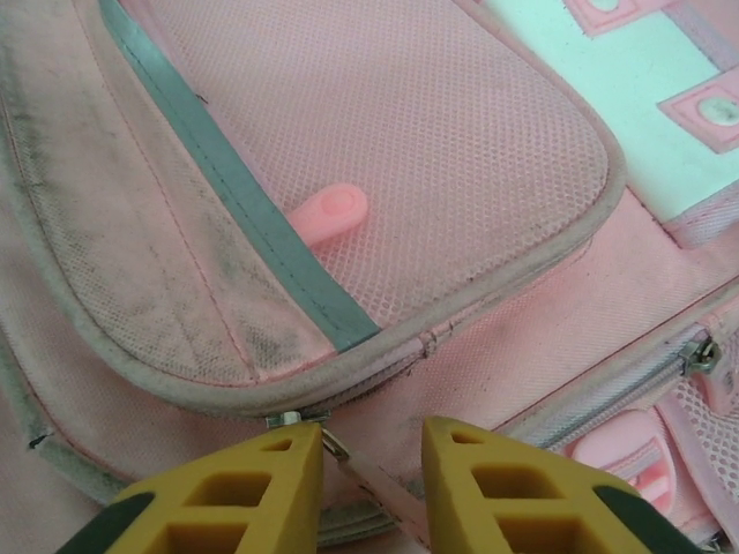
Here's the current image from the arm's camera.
the point at (702, 73) depth (from camera) = 15.3 cm
depth reading for the point at (342, 91) = 12.7 cm
greater camera distance (the point at (523, 22), the point at (434, 104)) = the point at (523, 22)
the point at (523, 22) distance from the point at (599, 395) = 12.7 cm
depth at the point at (599, 395) = 12.2 cm
depth reading for the point at (441, 144) = 12.3 cm
the point at (647, 130) depth from viewpoint = 14.4 cm
